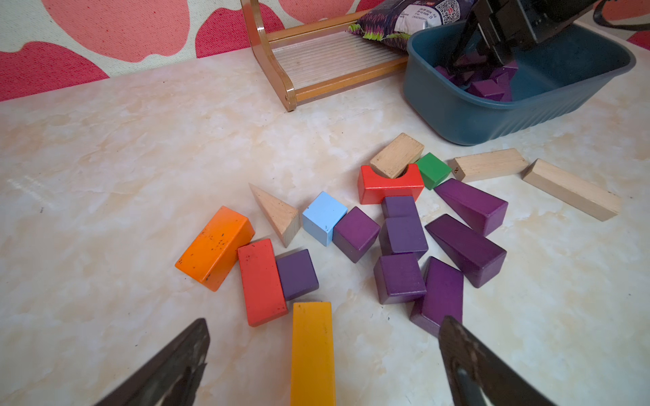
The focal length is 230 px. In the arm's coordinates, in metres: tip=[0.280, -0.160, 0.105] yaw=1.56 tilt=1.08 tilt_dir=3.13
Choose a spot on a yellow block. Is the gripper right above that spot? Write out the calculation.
Yellow block: at (313, 351)
Where the gripper would land: (322, 343)
Gap right in the image ≈ -0.006 m
Gap up in the image ≈ -0.005 m
Image right, in the arm's axes = (cos(yaw), sin(yaw)) = (cos(1.56), sin(1.56)) = (0.011, 1.000)
Image up, in the arm's axes = (-sin(yaw), cos(yaw)) = (-1.000, 0.011)
Move = gap right × image right + gap up × image up = -0.006 × (0.011, 1.000) + (-0.005) × (-1.000, 0.011) = (0.005, -0.006) m
Goal = tip + move = (0.280, -0.160) + (0.005, -0.006) = (0.285, -0.166) m
Distance to move = √(0.005² + (-0.006)²) = 0.008 m
Lined up (within 0.02 m)? 0.008 < 0.02, so yes
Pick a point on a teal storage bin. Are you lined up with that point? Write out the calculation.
Teal storage bin: at (493, 119)
Where the gripper would land: (322, 343)
Gap right in the image ≈ 0.182 m
Gap up in the image ≈ 0.187 m
Image right, in the arm's axes = (cos(yaw), sin(yaw)) = (cos(1.56), sin(1.56)) = (0.011, 1.000)
Image up, in the arm's axes = (-sin(yaw), cos(yaw)) = (-1.000, 0.011)
Move = gap right × image right + gap up × image up = 0.182 × (0.011, 1.000) + 0.187 × (-1.000, 0.011) = (-0.185, 0.184) m
Goal = tip + move = (0.280, -0.160) + (-0.185, 0.184) = (0.095, 0.024) m
Distance to move = √((-0.185)² + 0.184²) = 0.261 m
Lined up (within 0.02 m)? 0.261 ≥ 0.02, so no
